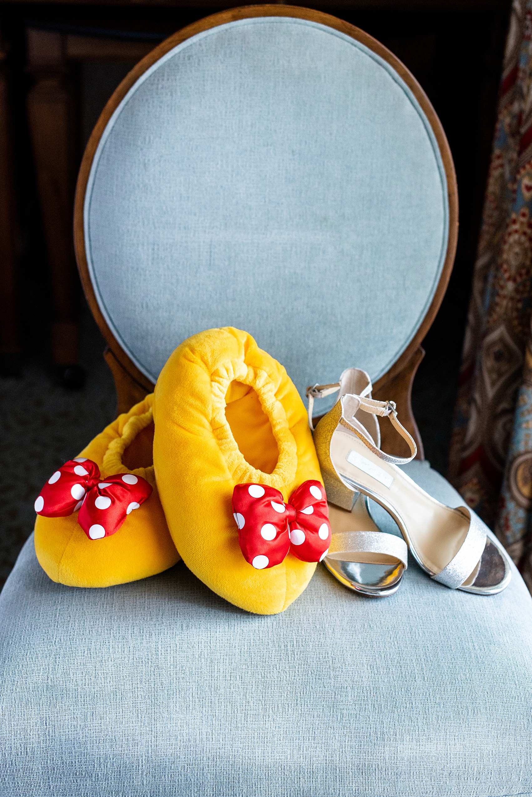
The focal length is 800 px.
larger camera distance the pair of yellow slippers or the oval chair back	the oval chair back
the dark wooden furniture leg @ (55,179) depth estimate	161.0 cm
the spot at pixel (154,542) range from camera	75.1 cm
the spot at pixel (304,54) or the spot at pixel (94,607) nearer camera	the spot at pixel (94,607)
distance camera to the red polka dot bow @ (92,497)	73.2 cm
